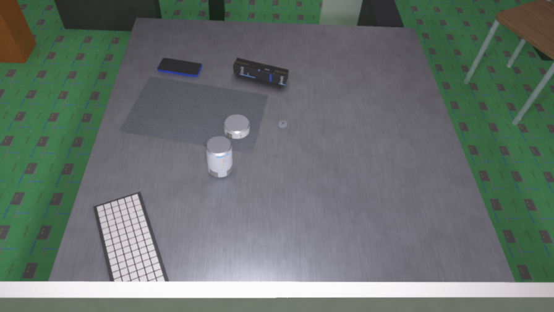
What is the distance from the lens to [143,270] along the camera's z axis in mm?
1051

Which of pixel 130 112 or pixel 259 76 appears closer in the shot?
pixel 130 112

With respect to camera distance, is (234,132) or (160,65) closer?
(234,132)

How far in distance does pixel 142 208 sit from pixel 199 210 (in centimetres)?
15.5

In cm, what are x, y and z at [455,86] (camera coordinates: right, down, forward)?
(107.5, -41.9, 253.8)

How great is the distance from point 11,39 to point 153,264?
1.94 m

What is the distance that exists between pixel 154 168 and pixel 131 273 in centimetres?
34.4

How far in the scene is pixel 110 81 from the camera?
239.4 centimetres

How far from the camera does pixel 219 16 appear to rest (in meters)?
2.79

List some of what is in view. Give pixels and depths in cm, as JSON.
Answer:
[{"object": "phone", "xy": [179, 67], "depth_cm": 156.9}, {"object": "can", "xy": [237, 126], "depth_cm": 135.6}, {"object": "keyboard", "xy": [129, 241], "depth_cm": 110.0}]

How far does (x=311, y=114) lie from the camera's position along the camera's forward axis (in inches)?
57.48

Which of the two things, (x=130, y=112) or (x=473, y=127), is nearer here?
(x=130, y=112)

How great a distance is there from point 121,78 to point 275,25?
67.5 centimetres

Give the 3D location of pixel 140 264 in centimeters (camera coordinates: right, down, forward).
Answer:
(-34.4, 27.2, 106.2)

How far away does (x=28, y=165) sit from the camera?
1.99 m

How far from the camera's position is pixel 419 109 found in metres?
1.51

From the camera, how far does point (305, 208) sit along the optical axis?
121.4 centimetres

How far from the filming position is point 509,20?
7.169 ft
